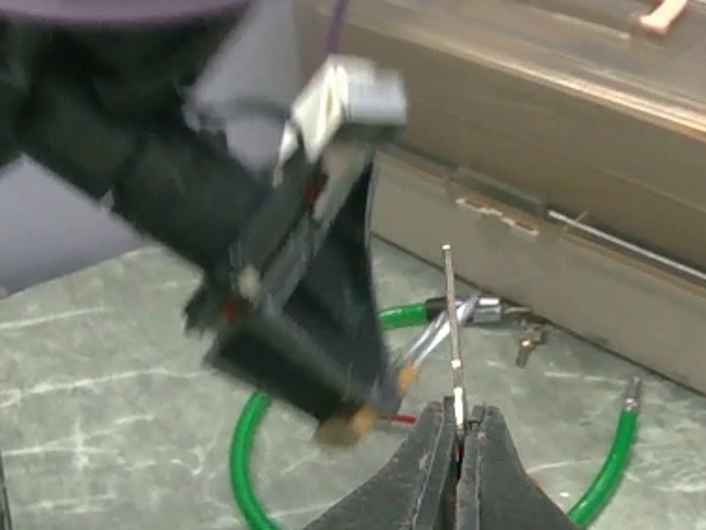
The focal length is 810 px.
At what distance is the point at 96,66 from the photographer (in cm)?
35.2

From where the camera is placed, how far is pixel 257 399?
1.952ft

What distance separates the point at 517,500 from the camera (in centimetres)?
9.3

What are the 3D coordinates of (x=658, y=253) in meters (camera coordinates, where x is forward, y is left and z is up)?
(0.491, -0.192, 0.008)

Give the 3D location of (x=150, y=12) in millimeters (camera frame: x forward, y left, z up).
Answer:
(334, 75, 96)

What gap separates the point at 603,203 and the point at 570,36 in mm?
108

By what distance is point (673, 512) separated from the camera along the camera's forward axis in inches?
18.77

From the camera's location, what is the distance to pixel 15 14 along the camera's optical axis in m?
0.329

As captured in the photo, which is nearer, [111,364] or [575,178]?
[575,178]

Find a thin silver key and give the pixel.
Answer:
(452, 324)

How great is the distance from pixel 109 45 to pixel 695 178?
0.310m

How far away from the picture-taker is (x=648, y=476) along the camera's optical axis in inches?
19.63

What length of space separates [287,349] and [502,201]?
24.1 cm

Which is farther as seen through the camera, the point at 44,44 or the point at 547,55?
the point at 547,55

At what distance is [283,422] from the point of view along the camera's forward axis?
23.11 inches

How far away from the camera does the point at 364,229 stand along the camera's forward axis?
39.5 cm

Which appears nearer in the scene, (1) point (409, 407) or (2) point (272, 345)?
(2) point (272, 345)

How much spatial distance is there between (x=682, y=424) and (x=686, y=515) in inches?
2.84
